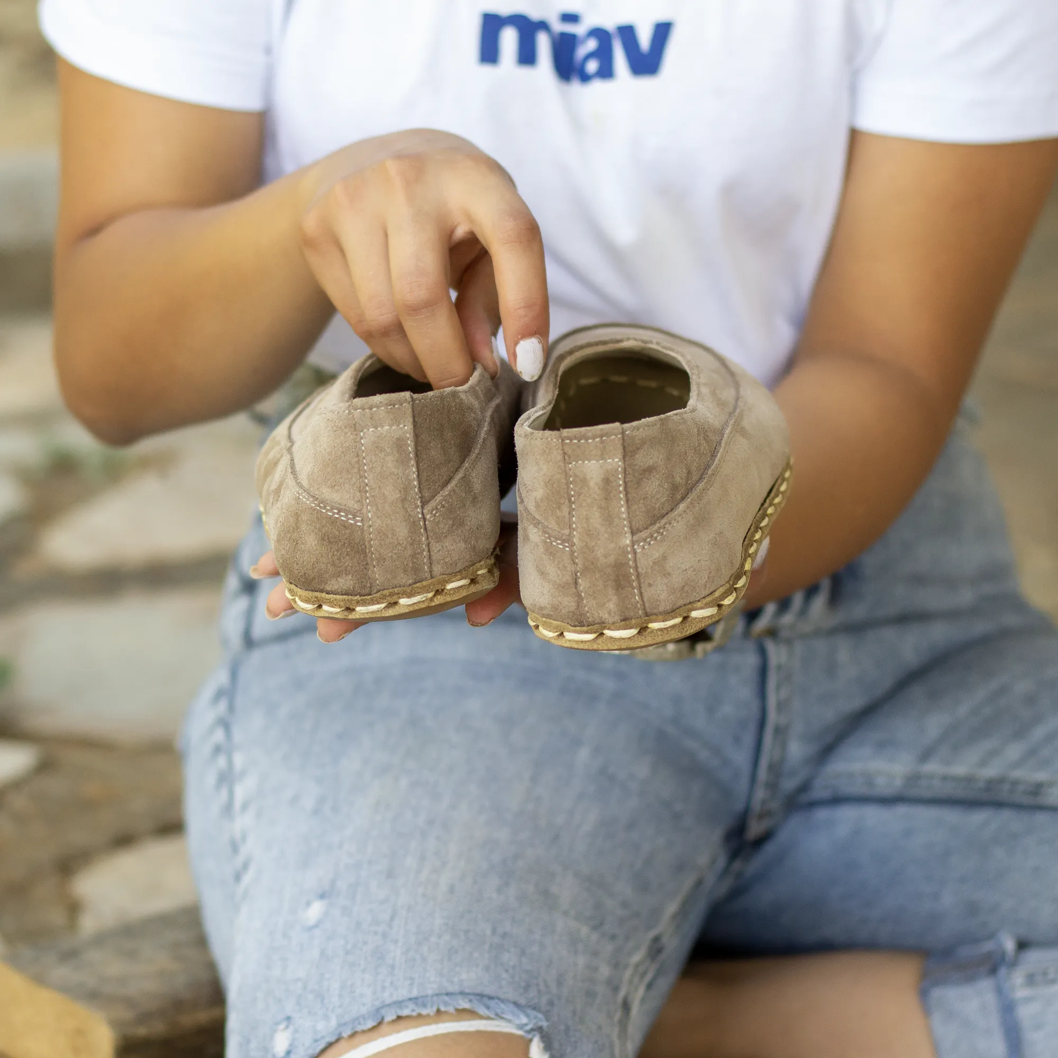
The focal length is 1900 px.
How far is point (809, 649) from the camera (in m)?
0.877
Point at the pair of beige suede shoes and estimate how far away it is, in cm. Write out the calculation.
Location: (587, 490)
Edge pixels: (261, 502), (786, 477)
Size in the image = sqrt((786 - 261)^2 + (502 - 477)^2) = 526 px
True size ≈ 18.4 cm
Distance = focal length * true size / size in the image = 1900 * 18.4 / 526 = 66.5 cm
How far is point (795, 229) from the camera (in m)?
0.913
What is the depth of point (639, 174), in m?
0.859
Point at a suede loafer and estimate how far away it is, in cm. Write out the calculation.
Location: (642, 486)
Edge pixels: (607, 648), (674, 337)
Size in the image = sqrt((674 - 607)^2 + (648 - 337)^2) = 318 px
True size ≈ 11.0 cm
Distance = focal length * true size / size in the image = 1900 * 11.0 / 318 = 65.7 cm
